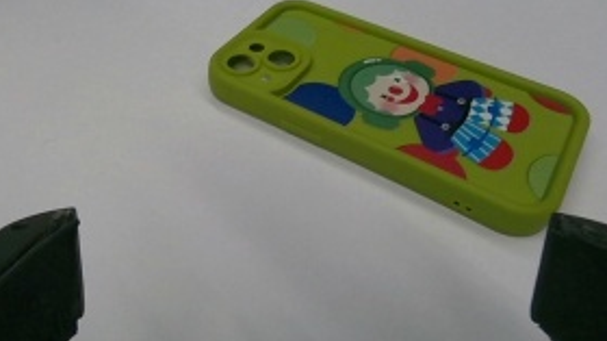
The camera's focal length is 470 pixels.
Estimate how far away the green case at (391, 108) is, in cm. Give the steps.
Actual span ≈ 15.0 cm
Endpoints: (223, 46), (568, 175)
Apparent span = √((568 - 223)² + (175 - 46)²) = 368 px
Depth = focal length · actual span / apparent span = 470 · 15.0 / 368 = 19.2 cm
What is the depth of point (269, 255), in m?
0.165
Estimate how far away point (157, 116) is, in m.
0.209
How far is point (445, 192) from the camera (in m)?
0.172
